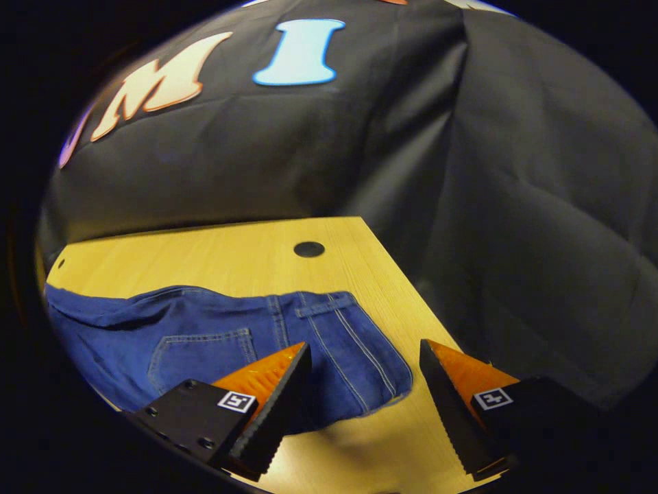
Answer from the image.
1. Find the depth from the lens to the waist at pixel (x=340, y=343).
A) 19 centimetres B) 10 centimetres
A
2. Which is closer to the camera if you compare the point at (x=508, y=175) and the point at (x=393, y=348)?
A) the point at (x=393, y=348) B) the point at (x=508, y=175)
A
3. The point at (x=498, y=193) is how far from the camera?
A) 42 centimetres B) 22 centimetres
A
